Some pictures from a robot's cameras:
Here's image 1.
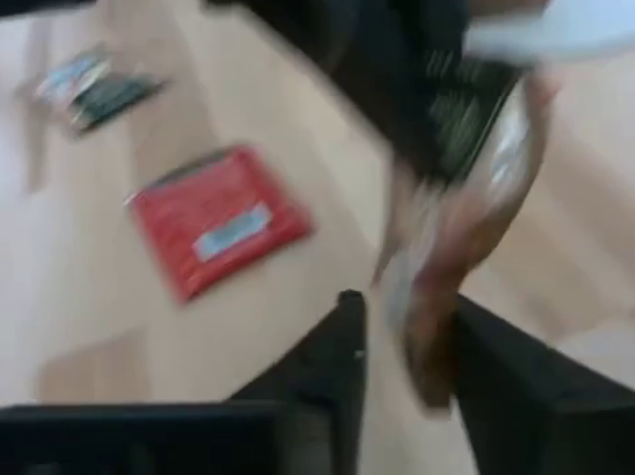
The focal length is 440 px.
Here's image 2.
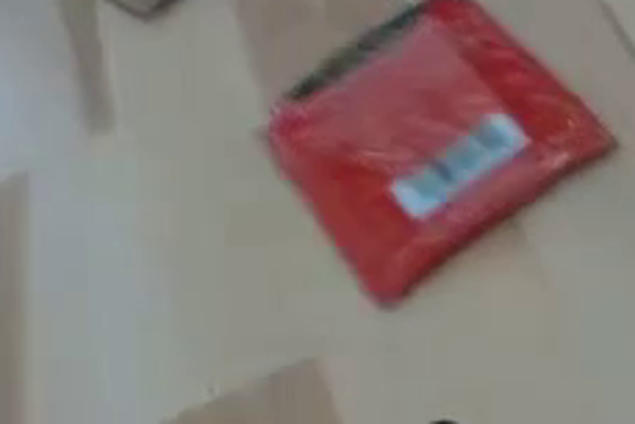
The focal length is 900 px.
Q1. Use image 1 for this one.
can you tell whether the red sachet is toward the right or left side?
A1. Left.

